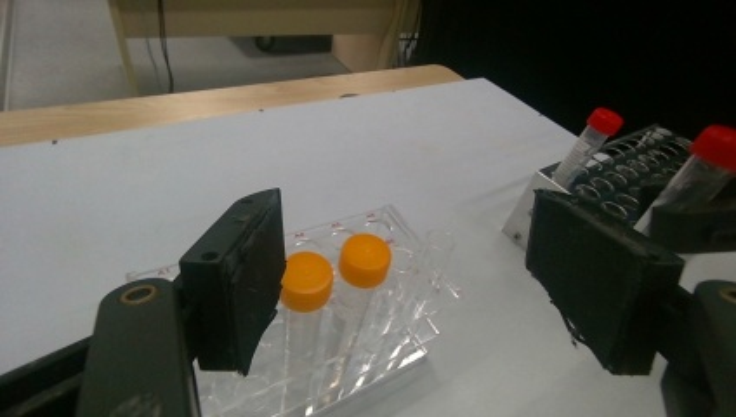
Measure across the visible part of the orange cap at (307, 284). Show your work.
True size ≈ 2.2 cm
Opposite edges: (307, 252), (307, 311)
Size in pixels = 311 - 252 = 59 px
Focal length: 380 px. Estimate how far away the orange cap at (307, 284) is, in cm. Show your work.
Depth = focal length * true size / size in pixels = 380 * 2.2 / 59 = 14.2 cm
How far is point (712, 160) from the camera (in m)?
0.151
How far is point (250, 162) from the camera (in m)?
0.371
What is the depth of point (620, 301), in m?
0.070
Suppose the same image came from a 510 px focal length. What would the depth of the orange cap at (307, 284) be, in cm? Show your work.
Depth = focal length * true size / size in pixels = 510 * 2.2 / 59 = 19.0 cm
